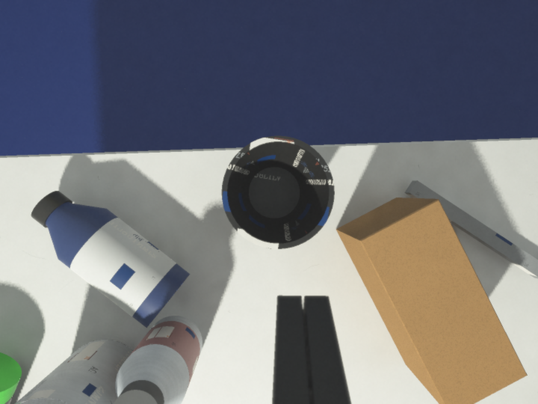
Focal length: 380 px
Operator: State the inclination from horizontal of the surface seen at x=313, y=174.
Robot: Approx. 79 deg.
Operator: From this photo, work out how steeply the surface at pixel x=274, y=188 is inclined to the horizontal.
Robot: Approx. 0 deg.
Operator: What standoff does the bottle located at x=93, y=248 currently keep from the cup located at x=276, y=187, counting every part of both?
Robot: Approx. 6.7 cm.
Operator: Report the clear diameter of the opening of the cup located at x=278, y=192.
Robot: Approx. 7.5 cm.
